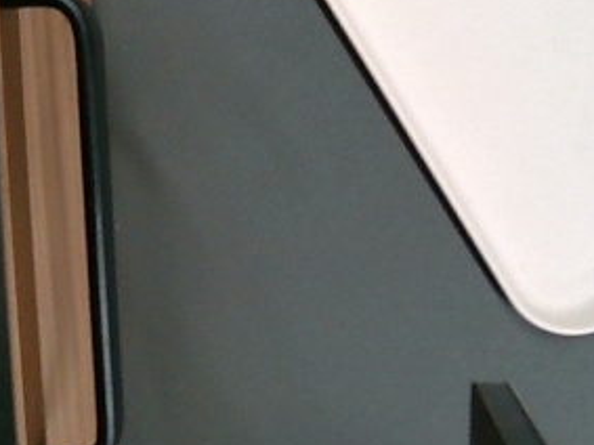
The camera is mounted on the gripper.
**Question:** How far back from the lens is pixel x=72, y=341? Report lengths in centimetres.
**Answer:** 31.9 cm

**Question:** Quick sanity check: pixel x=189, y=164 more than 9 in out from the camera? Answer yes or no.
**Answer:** yes

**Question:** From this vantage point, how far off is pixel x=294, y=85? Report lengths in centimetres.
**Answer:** 38.4 cm

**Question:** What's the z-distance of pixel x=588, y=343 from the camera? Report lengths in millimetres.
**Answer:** 412 mm

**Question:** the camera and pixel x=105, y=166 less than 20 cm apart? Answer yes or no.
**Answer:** no

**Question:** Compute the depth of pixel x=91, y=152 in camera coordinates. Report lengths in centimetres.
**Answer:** 26.3 cm

